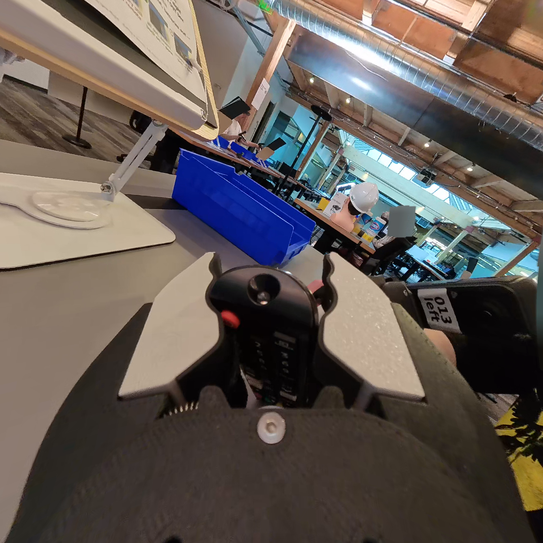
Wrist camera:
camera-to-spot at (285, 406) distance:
11.7 cm
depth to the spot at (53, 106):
308.0 cm
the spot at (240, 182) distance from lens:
63.8 cm
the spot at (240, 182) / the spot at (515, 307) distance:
61.2 cm
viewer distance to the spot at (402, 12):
304.8 cm
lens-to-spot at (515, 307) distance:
14.6 cm
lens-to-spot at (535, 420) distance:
27.8 cm
